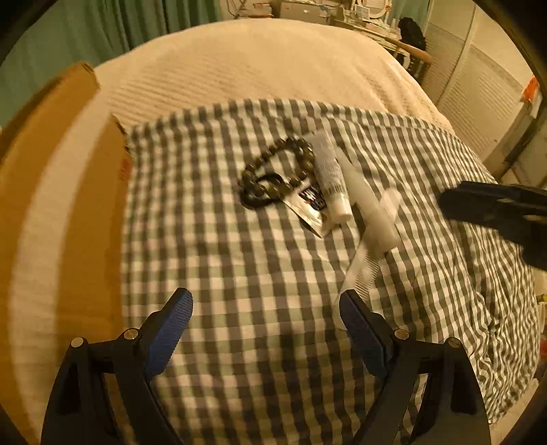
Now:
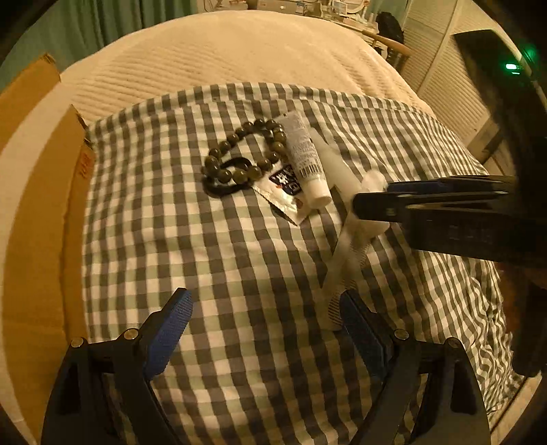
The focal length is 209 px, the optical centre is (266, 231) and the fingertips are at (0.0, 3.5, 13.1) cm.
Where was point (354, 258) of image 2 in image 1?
[368, 268]
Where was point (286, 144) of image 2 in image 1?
[314, 163]
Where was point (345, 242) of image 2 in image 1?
[362, 254]
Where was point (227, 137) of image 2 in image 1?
[261, 153]
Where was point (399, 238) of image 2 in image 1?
[410, 253]
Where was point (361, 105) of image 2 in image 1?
[384, 124]
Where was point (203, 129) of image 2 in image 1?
[239, 143]
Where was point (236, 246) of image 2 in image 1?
[269, 253]
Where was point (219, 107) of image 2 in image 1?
[253, 123]
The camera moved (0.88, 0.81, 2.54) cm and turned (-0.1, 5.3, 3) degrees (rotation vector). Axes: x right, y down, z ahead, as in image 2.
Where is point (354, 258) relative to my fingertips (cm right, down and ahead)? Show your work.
Same point in image 1: (368, 268)
Lens distortion: small
Corrected for the turn = (368, 268) rotated by (0.1, -5.3, -3) degrees = (347, 261)
Disparity in x = 347 - 354 = -7 px, too small to triangulate
Depth ~ 16.0 cm
Right of the camera ~ 7.2 cm
Down from the camera ~ 2.2 cm
Offset = (right, down, depth) - fingertips = (7.2, 2.2, 16.0) - (0.0, 3.5, 13.1) = (7.2, -1.3, 2.9) cm
Between the fingers? no
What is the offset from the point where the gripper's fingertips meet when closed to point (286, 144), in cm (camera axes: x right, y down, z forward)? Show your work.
Same point in image 1: (314, 163)
Lens distortion: too large to triangulate
Depth ~ 18.8 cm
Right of the camera ~ 1.9 cm
Down from the camera ~ -8.4 cm
Offset = (right, down, depth) - fingertips = (1.9, -8.4, 18.8) - (0.0, 3.5, 13.1) = (1.9, -11.9, 5.7) cm
Between the fingers? no
